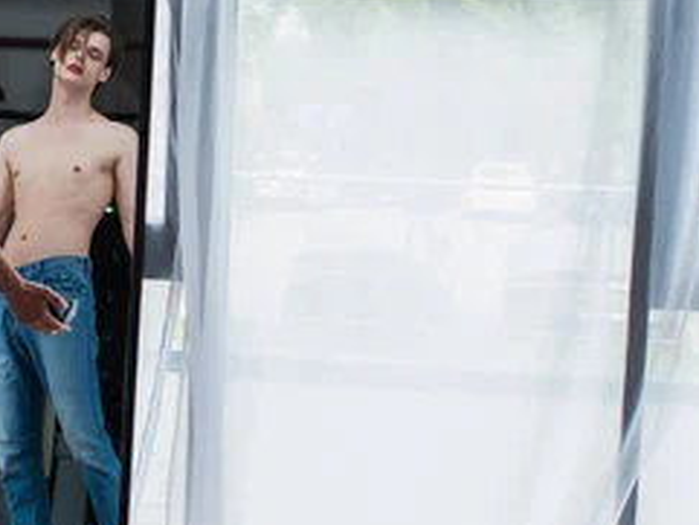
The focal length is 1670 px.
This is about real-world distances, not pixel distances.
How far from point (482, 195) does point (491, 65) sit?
0.28 m

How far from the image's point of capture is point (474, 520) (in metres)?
3.69

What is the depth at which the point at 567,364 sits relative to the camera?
3616 mm

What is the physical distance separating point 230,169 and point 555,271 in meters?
0.75

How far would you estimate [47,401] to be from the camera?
3751mm

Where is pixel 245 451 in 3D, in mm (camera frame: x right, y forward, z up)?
(-237, 3757, -427)

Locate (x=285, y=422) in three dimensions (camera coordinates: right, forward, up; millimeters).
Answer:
(-144, 3748, -360)

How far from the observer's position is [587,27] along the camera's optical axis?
360 centimetres

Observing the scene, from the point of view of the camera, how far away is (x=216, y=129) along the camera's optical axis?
370cm

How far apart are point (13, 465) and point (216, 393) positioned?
1.62ft

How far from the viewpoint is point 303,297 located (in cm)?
373

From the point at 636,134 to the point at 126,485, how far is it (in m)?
1.36

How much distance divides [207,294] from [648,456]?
3.36ft

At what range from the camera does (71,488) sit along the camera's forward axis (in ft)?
12.3

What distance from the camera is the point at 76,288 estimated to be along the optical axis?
3.72 m

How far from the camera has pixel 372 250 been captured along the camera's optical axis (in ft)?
12.1

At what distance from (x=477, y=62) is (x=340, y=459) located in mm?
929

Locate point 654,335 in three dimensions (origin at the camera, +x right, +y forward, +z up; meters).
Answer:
(0.65, 3.60, -0.16)
